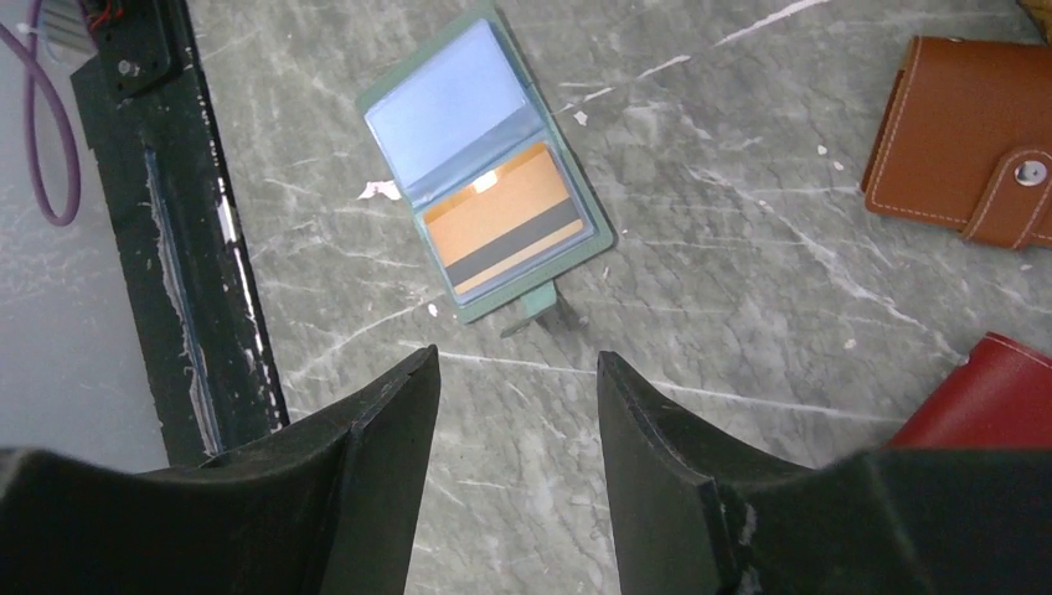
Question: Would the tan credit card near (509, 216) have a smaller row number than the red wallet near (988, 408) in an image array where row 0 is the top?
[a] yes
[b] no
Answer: a

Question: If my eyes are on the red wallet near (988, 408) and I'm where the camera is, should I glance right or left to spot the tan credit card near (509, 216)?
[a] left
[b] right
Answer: a

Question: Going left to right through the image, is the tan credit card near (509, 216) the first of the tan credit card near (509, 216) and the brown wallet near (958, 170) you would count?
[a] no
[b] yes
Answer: b

